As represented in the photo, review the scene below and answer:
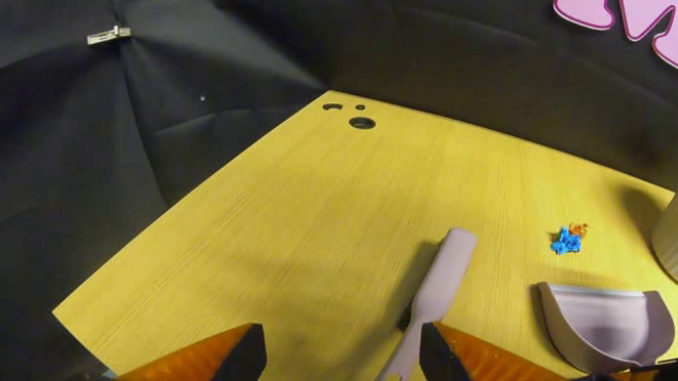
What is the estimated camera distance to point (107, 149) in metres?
0.547

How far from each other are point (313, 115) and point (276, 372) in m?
0.521

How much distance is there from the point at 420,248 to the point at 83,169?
0.627 m

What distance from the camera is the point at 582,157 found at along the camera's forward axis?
0.567 meters

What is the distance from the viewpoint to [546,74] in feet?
1.452

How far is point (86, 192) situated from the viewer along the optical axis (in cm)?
52.8

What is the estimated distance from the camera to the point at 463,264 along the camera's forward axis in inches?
12.23

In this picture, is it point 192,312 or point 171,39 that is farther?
point 171,39

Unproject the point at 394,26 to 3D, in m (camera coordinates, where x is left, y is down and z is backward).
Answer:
(-0.094, -0.317, -0.487)

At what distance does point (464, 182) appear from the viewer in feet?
1.643

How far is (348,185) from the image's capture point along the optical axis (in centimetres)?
48.0

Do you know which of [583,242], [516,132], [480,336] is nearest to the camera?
[480,336]

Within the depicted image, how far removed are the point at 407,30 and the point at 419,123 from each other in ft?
0.726

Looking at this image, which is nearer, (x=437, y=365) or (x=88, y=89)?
(x=437, y=365)

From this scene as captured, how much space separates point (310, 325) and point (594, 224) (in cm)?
48.0

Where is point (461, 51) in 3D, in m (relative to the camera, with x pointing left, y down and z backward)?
(-0.207, -0.265, -0.482)

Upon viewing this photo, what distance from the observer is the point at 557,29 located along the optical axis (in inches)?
14.59

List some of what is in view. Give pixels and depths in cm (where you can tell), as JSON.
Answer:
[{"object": "dustpan", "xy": [606, 325]}, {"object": "broom", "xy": [437, 289], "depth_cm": 28.4}]
